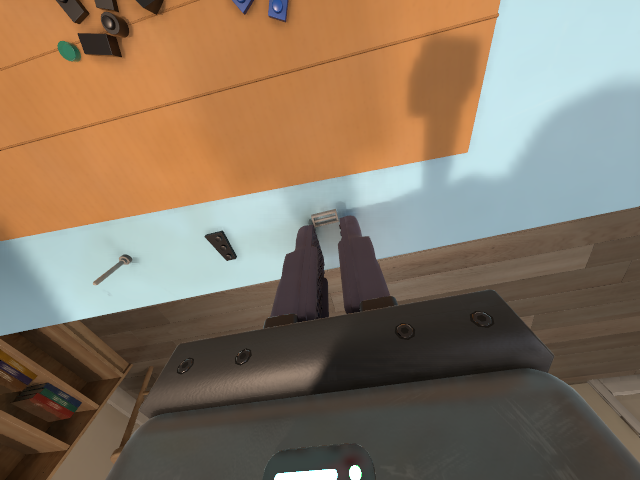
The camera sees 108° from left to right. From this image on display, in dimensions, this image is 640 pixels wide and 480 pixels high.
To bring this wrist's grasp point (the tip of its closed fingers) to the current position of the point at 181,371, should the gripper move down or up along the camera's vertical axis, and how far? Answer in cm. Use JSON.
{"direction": "down", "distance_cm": 3.7}

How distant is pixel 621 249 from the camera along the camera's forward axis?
103.5 centimetres

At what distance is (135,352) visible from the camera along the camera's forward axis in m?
1.463

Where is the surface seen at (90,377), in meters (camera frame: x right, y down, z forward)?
(-1.438, 0.862, 1.454)

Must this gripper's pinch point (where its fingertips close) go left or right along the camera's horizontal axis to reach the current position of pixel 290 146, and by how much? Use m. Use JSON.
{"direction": "left", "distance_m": 0.025}

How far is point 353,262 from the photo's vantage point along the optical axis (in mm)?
102

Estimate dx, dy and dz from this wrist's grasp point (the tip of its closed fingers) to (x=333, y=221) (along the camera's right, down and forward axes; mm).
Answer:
(1, -11, -10)

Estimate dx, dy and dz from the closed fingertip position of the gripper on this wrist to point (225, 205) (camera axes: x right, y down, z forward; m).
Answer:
(-0.071, -0.023, 0.003)

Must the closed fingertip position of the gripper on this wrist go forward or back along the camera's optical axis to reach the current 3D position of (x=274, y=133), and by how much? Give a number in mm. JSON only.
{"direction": "back", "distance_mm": 21}

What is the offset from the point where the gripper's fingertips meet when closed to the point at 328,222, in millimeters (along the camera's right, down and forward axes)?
(-2, -10, -9)

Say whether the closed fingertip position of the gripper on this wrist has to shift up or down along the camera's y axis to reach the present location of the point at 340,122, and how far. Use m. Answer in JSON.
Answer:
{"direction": "up", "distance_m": 0.065}

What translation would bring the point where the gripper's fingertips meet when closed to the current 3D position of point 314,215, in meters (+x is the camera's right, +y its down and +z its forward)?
(-0.011, -0.014, -0.011)

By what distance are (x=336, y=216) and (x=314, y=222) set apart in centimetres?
1.4

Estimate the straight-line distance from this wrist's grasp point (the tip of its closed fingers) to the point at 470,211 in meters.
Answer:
0.096

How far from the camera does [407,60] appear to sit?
0.115 m

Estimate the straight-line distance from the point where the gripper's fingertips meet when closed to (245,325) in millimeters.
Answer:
1338

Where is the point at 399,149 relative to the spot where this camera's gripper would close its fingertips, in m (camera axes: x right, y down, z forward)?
(0.039, -0.052, -0.018)

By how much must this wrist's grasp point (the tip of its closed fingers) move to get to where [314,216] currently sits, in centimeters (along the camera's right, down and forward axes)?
(-1.1, -1.4, -1.1)
